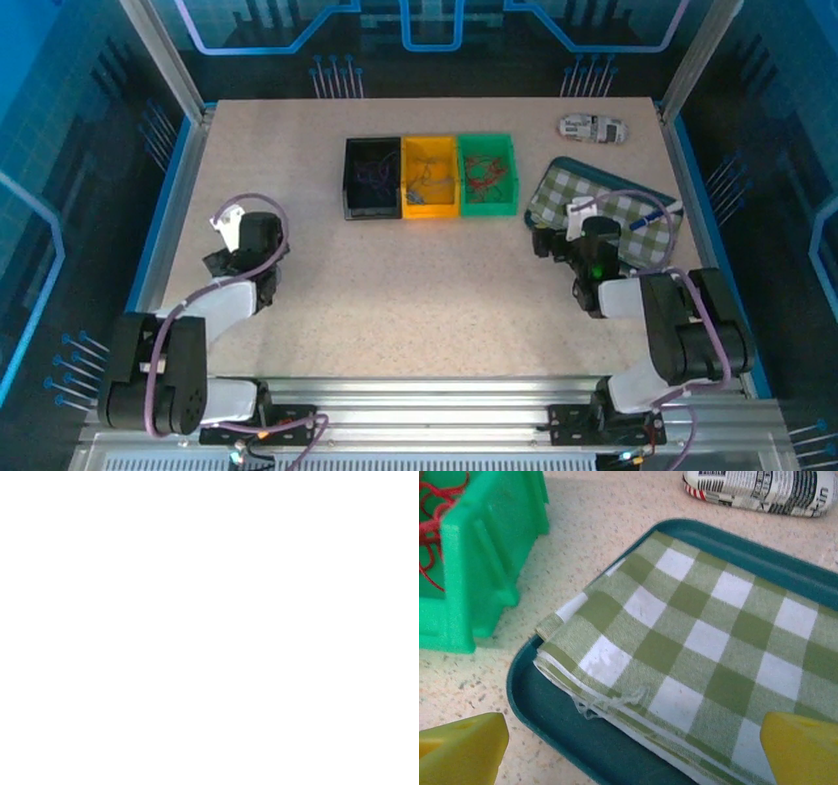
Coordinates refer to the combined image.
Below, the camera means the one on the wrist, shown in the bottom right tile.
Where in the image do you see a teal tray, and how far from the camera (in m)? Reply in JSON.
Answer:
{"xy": [559, 722], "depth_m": 0.138}

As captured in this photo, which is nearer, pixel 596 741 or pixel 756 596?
pixel 596 741

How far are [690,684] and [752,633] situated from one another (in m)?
0.060

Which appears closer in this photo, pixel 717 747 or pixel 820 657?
pixel 717 747

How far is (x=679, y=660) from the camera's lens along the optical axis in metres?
0.159

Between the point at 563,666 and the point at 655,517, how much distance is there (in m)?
0.197

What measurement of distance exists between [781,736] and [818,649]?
115mm

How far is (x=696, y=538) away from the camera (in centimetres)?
23.8

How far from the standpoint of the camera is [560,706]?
144 mm

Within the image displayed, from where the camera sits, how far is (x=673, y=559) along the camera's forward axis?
20.4 centimetres

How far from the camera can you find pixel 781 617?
0.179 metres

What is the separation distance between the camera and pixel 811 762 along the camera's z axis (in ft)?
0.225

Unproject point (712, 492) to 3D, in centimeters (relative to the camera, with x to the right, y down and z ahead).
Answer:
(8.8, -14.7, 27.2)

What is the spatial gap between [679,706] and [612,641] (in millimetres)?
56

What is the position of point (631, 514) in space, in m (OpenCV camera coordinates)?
(0.002, -0.122, 0.268)

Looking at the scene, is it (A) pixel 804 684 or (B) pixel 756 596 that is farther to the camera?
(B) pixel 756 596

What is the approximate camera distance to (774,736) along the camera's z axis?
8.6 centimetres

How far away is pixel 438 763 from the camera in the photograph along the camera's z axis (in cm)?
6.3
